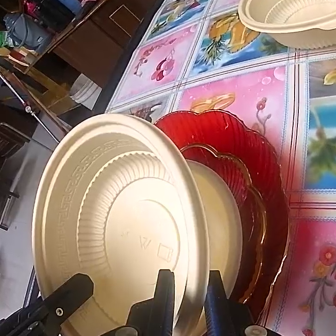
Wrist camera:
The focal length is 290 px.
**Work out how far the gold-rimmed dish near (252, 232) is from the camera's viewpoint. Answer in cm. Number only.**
15.5

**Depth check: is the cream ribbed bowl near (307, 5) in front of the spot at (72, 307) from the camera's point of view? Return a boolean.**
false

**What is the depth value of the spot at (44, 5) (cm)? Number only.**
140.6

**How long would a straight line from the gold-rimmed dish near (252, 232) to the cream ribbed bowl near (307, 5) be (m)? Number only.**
0.277

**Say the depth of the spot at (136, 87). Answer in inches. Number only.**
16.2

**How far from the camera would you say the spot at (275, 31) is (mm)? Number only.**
211

